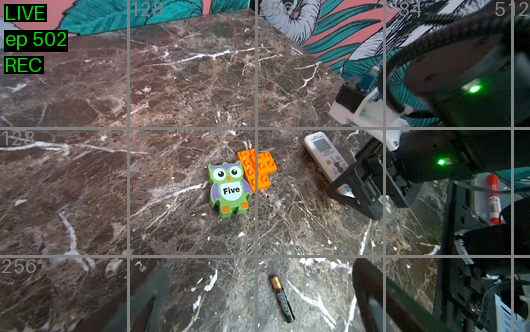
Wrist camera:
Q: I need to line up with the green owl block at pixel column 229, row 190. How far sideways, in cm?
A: 3.8 left
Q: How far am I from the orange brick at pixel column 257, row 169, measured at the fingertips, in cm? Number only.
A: 18.9
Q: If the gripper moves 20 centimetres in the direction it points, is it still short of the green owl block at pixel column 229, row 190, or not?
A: No
